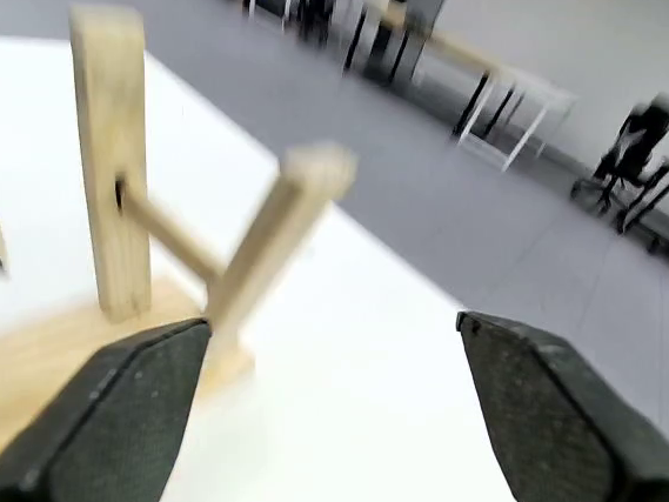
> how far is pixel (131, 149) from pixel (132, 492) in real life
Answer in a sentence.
Pixel (132, 492) and pixel (131, 149) are 0.194 metres apart.
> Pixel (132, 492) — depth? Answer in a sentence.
Measured from the camera, pixel (132, 492) is 0.063 metres away.
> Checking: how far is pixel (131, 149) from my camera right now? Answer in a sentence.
Seen from the camera, pixel (131, 149) lies at a depth of 0.211 metres.
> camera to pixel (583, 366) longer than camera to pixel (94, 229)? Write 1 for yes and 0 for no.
0
